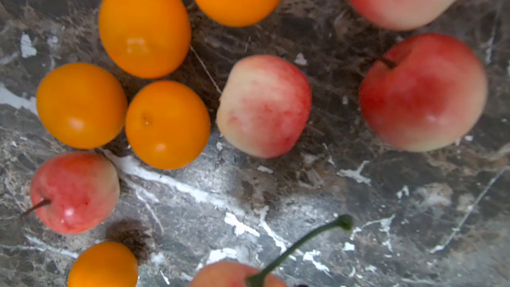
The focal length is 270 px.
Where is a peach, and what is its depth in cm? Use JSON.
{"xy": [266, 97], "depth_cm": 8.4}
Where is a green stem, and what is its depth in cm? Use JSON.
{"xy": [342, 222], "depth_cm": 12.6}
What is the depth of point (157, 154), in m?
0.099
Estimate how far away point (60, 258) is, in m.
0.166
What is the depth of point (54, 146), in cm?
14.1
